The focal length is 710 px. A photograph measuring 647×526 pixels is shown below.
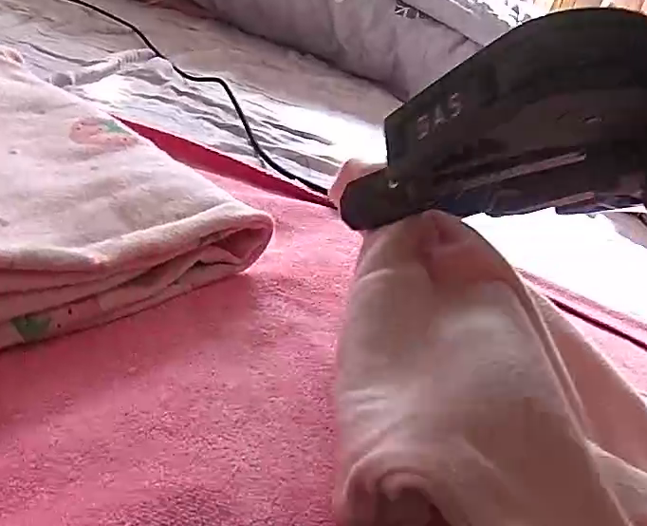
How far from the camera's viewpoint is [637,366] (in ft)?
1.257

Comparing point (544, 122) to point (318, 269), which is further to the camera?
point (318, 269)

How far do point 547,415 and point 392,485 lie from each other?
4.3 centimetres

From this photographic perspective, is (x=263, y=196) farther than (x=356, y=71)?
No

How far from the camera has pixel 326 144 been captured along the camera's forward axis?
1.833ft

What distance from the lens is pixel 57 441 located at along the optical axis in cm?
15.6

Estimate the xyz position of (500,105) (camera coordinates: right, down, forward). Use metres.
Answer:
(0.036, -0.034, 0.145)

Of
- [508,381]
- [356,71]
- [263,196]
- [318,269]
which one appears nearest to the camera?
[508,381]

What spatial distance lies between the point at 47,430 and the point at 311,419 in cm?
7.9

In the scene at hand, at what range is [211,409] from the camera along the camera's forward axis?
189mm

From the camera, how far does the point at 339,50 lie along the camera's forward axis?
899 mm

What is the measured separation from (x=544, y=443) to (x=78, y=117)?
221 mm

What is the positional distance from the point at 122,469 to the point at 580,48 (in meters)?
0.136

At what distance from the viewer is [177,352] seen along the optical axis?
0.209 metres

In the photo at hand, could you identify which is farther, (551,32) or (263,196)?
(263,196)

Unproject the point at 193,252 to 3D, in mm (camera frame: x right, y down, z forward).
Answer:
(-45, -5, 245)

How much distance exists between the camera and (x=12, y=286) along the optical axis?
0.171 metres

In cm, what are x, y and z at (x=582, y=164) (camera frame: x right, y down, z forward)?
(6.5, -2.7, 17.3)

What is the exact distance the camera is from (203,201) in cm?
25.1

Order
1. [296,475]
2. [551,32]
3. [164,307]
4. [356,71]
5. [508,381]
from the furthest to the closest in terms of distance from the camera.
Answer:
1. [356,71]
2. [164,307]
3. [296,475]
4. [508,381]
5. [551,32]

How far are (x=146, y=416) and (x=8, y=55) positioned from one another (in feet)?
0.731

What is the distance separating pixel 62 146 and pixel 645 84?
0.200m

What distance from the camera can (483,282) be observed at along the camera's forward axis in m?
0.187
